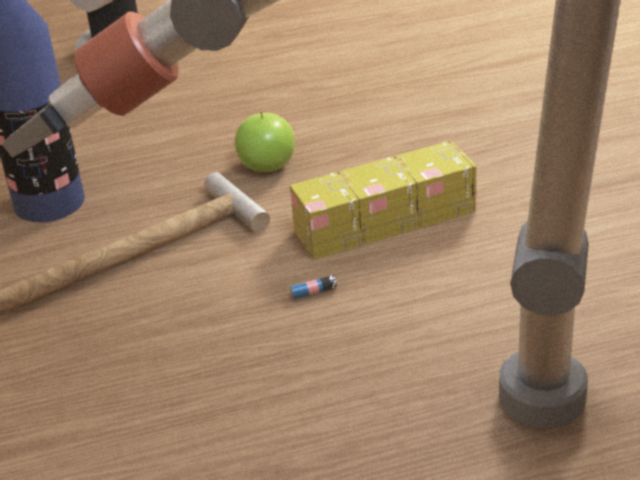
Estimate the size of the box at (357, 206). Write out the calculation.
Physical size ≈ 21.9 cm
Endpoints: (293, 224), (476, 174)
Size in the image = √((476 - 293)² + (224 - 174)²) = 190 px
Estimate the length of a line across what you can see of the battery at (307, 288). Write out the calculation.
Physical size ≈ 5.0 cm
Endpoints: (291, 293), (335, 281)
Size in the image = √((335 - 291)² + (293 - 281)²) = 46 px
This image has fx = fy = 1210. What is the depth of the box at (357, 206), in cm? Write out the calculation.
Depth = focal length × physical size / size in the image = 1210 × 21.9 / 190 = 139.5 cm
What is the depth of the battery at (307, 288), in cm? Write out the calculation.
Depth = focal length × physical size / size in the image = 1210 × 5.0 / 46 = 131.5 cm
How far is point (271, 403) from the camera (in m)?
1.187
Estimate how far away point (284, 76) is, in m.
1.729
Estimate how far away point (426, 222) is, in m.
1.406
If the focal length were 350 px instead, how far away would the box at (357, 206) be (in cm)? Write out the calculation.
Depth = focal length × physical size / size in the image = 350 × 21.9 / 190 = 40.3 cm
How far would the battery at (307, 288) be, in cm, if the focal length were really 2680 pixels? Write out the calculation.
Depth = focal length × physical size / size in the image = 2680 × 5.0 / 46 = 291.3 cm
